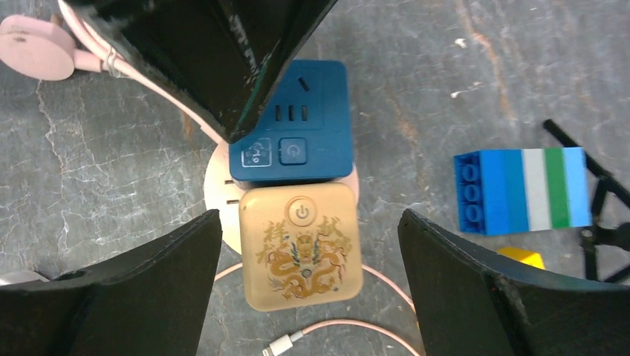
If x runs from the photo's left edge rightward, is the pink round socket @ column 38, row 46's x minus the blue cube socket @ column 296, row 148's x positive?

no

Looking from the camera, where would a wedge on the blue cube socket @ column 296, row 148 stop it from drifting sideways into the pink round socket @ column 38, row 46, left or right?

left

